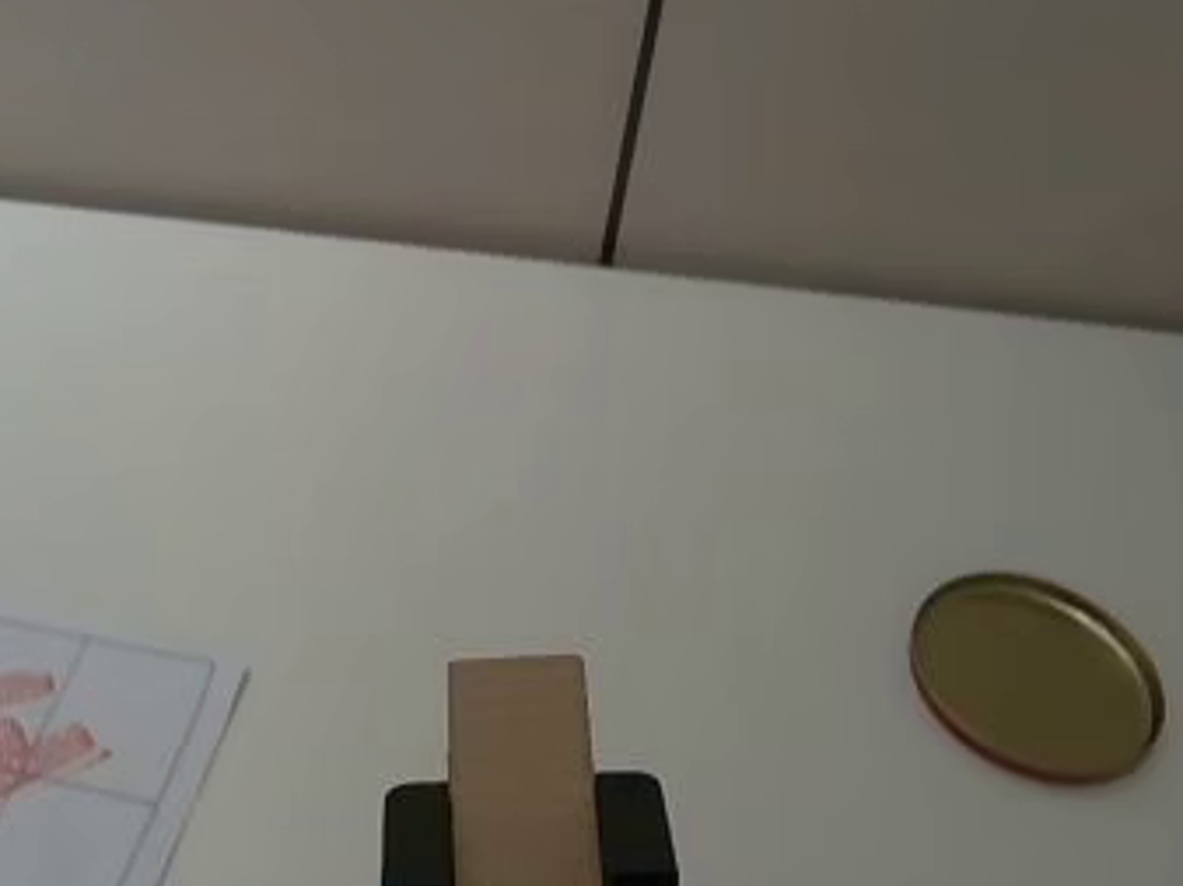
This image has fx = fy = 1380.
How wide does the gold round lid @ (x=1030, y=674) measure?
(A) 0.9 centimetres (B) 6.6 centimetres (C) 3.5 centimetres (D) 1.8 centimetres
B
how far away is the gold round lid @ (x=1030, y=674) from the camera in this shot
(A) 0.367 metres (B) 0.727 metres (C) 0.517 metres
A
